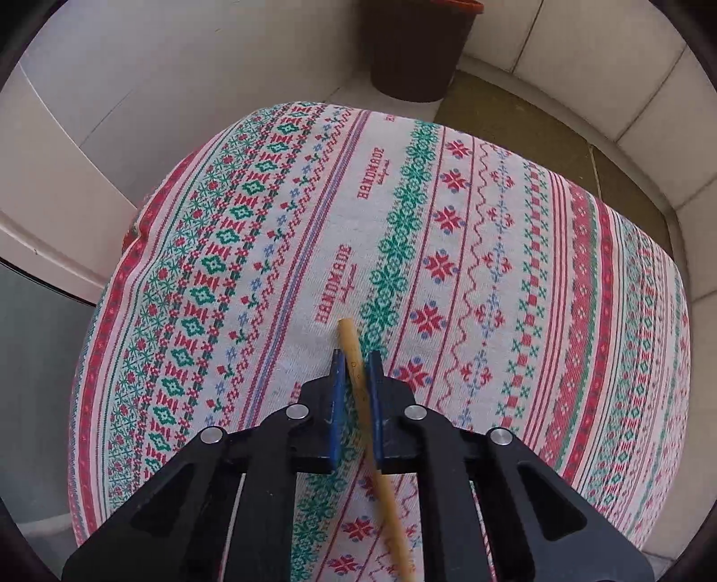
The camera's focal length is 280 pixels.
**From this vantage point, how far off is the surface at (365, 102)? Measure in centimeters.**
54.6 centimeters.

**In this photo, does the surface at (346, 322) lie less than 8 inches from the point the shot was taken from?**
Yes.

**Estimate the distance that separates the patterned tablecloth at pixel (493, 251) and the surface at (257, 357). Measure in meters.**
0.139 meters.

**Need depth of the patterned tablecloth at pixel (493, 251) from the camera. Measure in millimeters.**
143 millimeters.

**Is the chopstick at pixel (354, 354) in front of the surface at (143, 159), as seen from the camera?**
Yes.

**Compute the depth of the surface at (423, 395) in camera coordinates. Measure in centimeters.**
12.4 centimeters.

